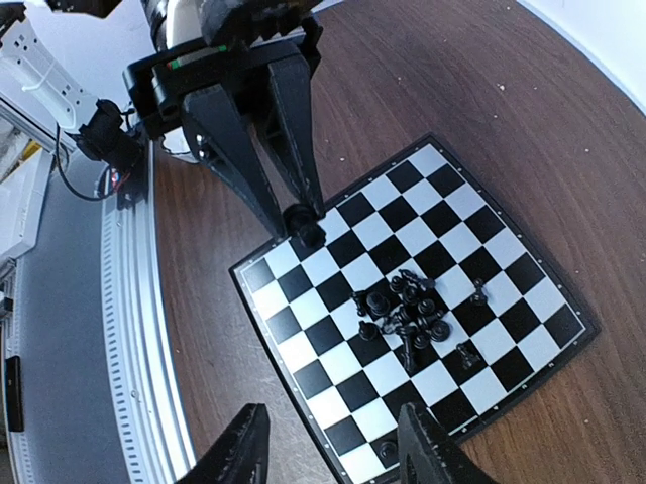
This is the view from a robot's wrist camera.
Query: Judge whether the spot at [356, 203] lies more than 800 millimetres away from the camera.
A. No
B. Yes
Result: A. No
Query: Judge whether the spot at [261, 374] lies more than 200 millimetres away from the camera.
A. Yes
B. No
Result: A. Yes
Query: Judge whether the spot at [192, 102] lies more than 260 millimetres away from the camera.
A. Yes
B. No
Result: B. No
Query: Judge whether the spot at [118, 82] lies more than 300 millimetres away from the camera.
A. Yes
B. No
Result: A. Yes
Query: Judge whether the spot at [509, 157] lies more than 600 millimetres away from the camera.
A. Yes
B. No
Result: B. No
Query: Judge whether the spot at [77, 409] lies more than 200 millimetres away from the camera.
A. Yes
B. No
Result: A. Yes
